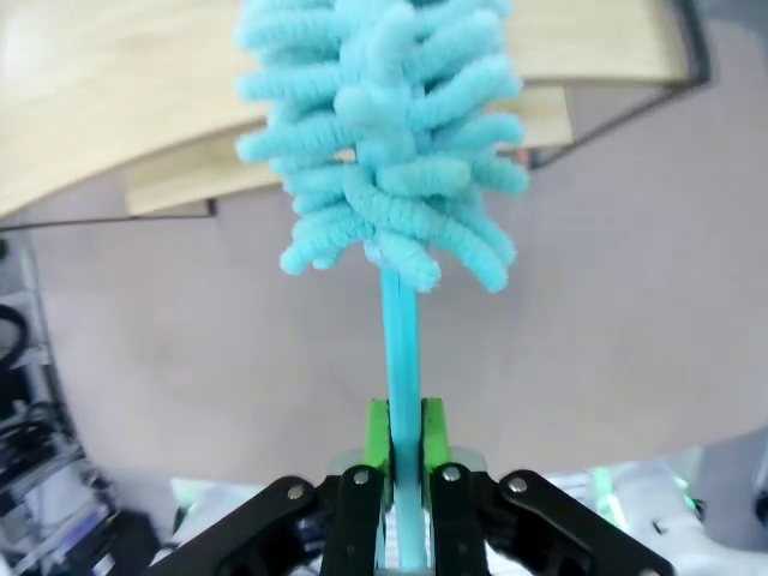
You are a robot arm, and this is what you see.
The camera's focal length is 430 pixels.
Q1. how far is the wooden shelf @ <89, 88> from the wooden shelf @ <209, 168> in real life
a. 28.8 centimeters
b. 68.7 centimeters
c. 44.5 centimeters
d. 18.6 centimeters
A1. d

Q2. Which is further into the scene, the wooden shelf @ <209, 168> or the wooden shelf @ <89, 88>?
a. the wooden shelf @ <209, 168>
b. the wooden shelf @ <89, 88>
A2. a

